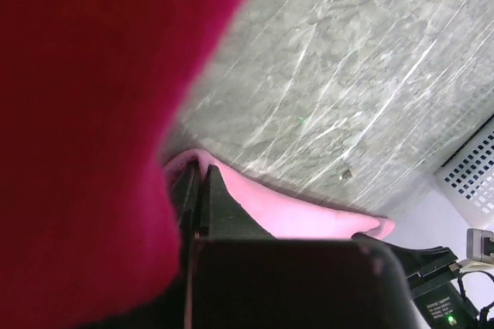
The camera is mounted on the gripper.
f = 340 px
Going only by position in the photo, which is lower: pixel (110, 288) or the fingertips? pixel (110, 288)
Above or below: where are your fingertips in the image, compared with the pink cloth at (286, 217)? above
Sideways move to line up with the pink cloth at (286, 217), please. right: 5.8 cm
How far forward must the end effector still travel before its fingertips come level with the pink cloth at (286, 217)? approx. 3.3 cm
